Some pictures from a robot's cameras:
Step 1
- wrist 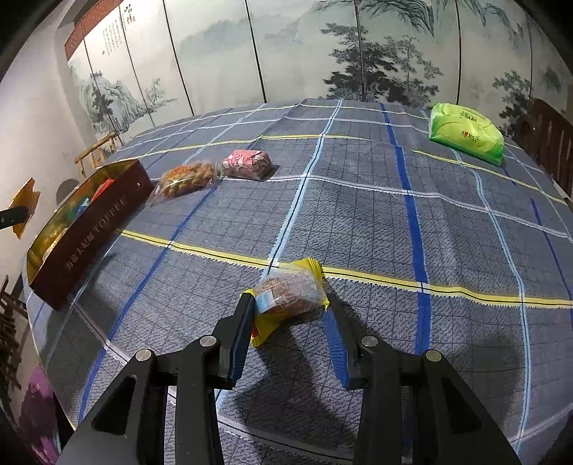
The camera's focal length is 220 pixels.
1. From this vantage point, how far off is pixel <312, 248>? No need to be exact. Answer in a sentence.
Seen from the camera, pixel <312, 248> lies at a depth of 160 millimetres.
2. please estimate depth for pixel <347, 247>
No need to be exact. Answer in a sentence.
Looking through the camera, pixel <347, 247> is about 156 millimetres away.
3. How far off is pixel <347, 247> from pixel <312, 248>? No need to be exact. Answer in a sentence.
The distance from pixel <312, 248> to pixel <347, 247> is 26 millimetres.
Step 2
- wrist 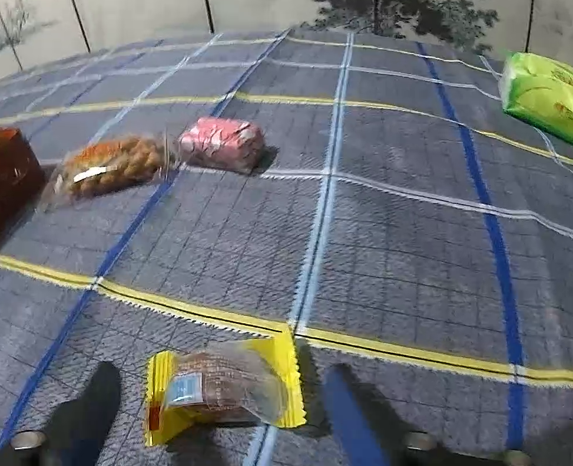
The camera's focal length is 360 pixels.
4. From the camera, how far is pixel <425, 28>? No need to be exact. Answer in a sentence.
Pixel <425, 28> lies at roughly 867 millimetres from the camera.
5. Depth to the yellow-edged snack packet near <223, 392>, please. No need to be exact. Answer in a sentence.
The distance between the lens and the yellow-edged snack packet near <223, 392> is 112 millimetres.
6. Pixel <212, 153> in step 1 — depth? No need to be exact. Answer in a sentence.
The depth of pixel <212, 153> in step 1 is 316 millimetres.
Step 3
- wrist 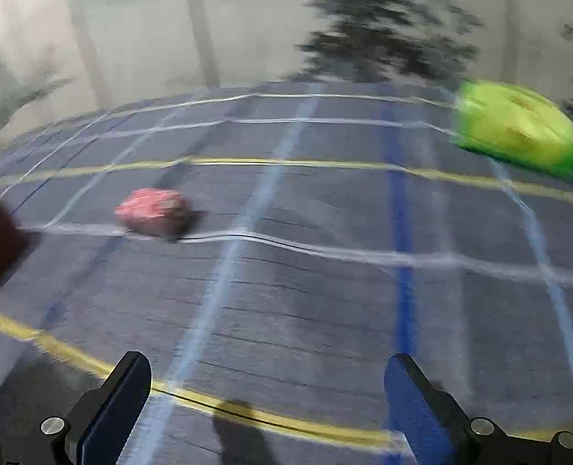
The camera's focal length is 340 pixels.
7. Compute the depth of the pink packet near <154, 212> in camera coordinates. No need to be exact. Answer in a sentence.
Judging by eye, the pink packet near <154, 212> is 222 millimetres from the camera.
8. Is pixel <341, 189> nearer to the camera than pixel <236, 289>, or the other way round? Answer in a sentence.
Of pixel <236, 289> and pixel <341, 189>, the shallower in depth is pixel <236, 289>.
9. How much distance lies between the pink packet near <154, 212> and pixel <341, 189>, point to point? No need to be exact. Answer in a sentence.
The distance separating the pink packet near <154, 212> and pixel <341, 189> is roughly 138 millimetres.
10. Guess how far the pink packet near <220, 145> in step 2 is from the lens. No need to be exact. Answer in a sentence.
The distance from the camera to the pink packet near <220, 145> in step 2 is 218 millimetres.
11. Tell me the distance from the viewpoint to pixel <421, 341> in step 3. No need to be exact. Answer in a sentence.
Judging by eye, pixel <421, 341> in step 3 is 149 millimetres from the camera.
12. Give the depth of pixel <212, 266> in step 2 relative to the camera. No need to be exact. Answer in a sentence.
The camera is separated from pixel <212, 266> in step 2 by 177 millimetres.
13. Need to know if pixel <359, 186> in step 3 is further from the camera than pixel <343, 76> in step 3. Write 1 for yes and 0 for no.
0
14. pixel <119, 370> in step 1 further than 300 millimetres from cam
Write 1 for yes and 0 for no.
0
